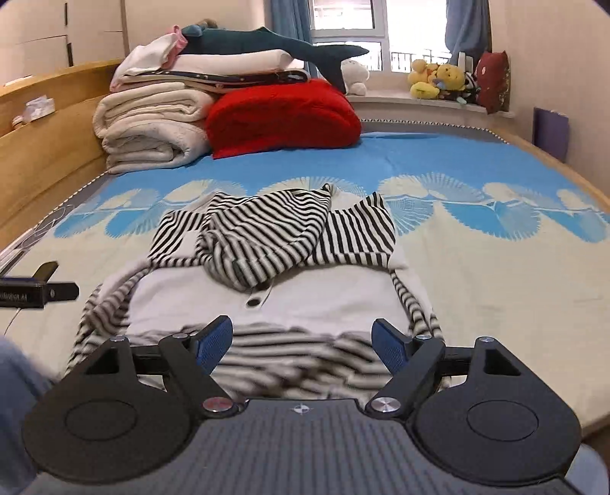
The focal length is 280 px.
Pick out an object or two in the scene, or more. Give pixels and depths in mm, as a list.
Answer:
- red blanket [284, 118]: 928 mm
- dark plush shark [273, 44]: 942 mm
- bed [496, 267]: 416 mm

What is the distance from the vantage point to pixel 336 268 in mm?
442

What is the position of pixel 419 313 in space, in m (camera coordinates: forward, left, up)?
(0.333, -0.145, -0.073)

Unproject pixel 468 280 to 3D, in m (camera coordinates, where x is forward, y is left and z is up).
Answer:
(0.402, -0.264, -0.039)

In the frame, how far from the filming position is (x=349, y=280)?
0.419m

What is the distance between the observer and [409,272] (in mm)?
415

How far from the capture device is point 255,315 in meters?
0.375

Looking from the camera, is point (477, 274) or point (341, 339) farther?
point (477, 274)

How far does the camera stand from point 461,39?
4.269 ft

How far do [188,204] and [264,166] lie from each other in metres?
0.299

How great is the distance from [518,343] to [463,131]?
128.0cm

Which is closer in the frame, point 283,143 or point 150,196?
point 150,196

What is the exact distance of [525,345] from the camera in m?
0.286

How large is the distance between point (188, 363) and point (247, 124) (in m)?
1.027

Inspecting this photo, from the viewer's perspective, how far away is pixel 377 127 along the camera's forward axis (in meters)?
1.196

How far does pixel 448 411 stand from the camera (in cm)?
5.0

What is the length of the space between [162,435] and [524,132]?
178.5 cm

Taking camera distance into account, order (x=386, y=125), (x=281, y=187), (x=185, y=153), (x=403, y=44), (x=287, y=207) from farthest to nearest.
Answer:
1. (x=403, y=44)
2. (x=386, y=125)
3. (x=185, y=153)
4. (x=281, y=187)
5. (x=287, y=207)
